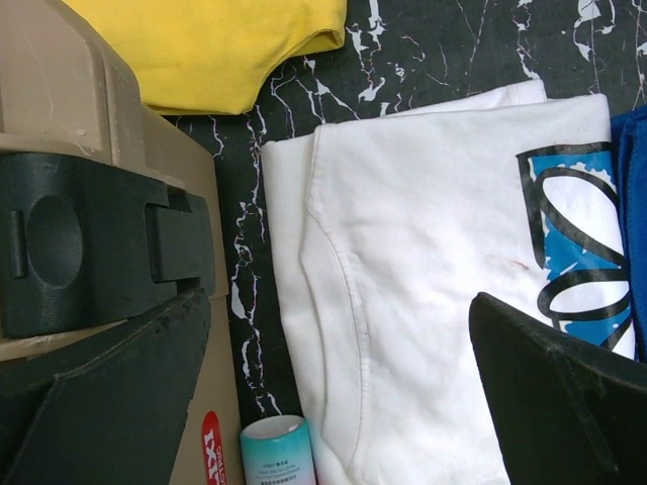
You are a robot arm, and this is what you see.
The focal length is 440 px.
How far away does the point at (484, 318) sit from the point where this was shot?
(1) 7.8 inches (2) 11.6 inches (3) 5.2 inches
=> 3
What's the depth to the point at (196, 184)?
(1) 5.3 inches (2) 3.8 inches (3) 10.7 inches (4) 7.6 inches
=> 3
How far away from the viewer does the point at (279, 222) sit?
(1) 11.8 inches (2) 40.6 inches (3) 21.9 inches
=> 1
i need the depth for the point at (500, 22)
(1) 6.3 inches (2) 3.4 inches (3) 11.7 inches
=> 3
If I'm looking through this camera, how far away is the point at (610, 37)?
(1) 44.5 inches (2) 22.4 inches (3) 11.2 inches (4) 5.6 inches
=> 3
